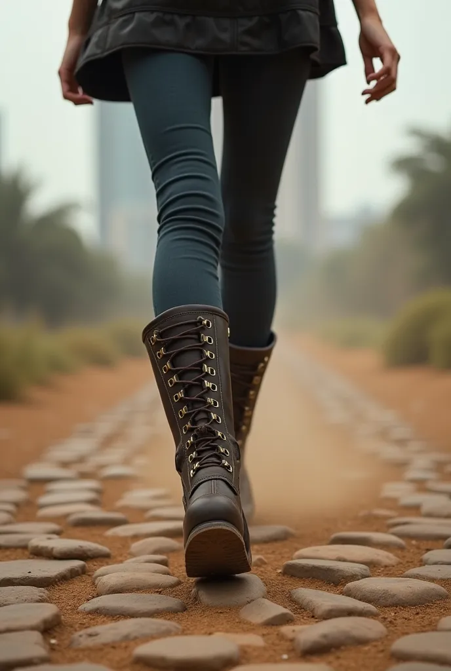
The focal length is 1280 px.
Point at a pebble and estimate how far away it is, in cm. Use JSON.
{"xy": [123, 632], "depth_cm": 167.5}
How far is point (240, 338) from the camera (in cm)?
248.4
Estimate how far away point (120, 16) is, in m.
2.090
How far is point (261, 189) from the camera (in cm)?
232.0
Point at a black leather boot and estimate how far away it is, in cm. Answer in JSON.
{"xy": [201, 434], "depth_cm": 190.1}
